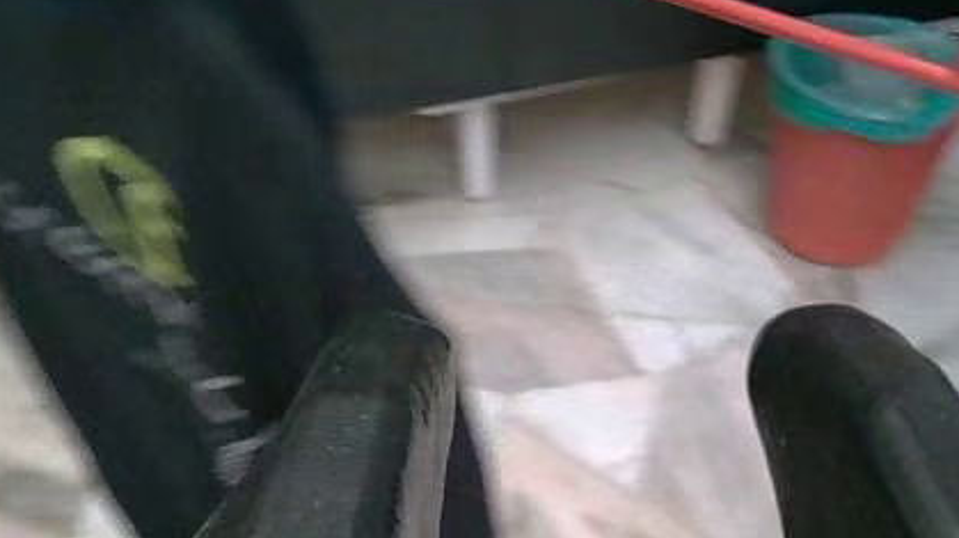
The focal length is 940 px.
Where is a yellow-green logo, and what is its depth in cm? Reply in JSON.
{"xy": [117, 191], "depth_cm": 33.8}
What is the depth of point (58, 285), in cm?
38.8
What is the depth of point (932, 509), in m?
0.07
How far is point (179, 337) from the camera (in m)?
0.38
